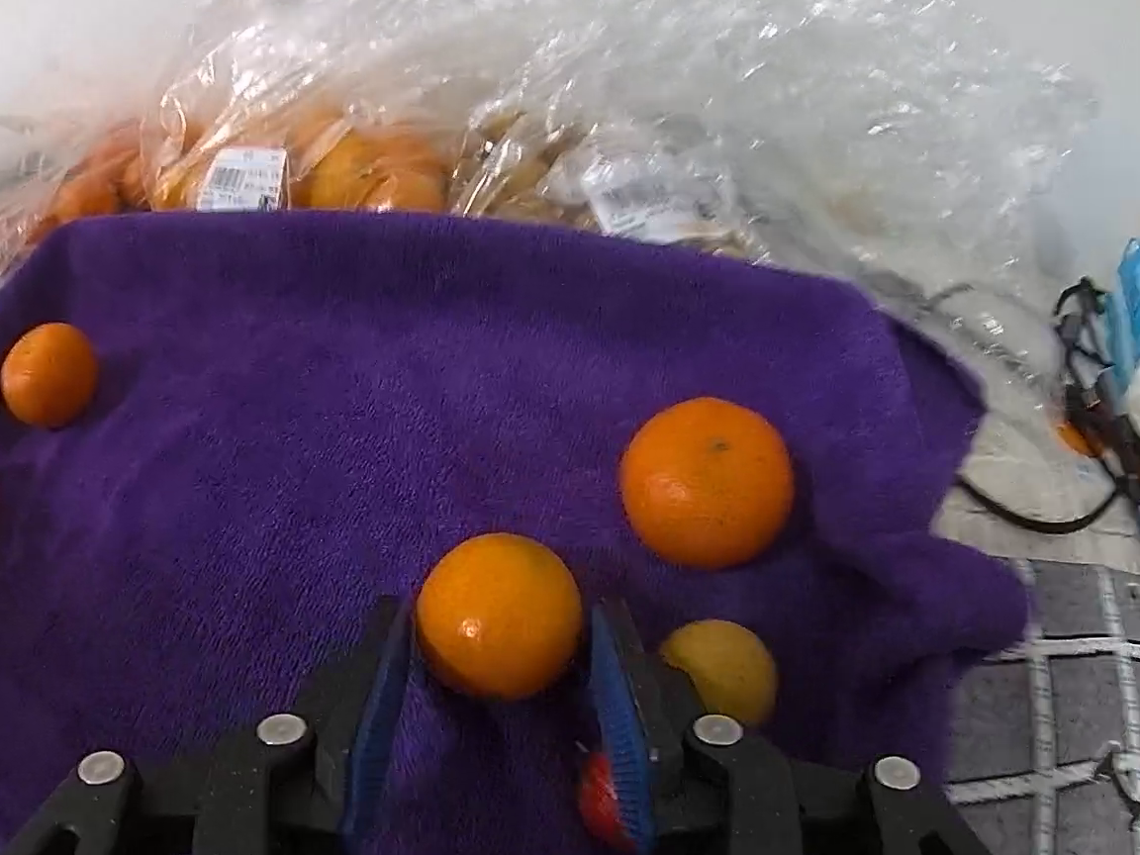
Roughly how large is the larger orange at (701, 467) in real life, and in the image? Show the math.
Actual size ≈ 3.9 cm
Edge pixels: (680, 403), (734, 564)
Size in the image = √((734 - 680)² + (564 - 403)²) = 170 px
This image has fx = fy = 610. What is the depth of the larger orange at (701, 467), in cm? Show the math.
Depth = focal length · actual size / size in the image = 610 · 3.9 / 170 = 14.0 cm
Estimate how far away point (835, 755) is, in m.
0.102
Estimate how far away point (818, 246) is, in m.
0.199
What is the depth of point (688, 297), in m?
0.172
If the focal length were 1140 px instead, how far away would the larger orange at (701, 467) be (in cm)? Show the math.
Depth = focal length · actual size / size in the image = 1140 · 3.9 / 170 = 26.2 cm
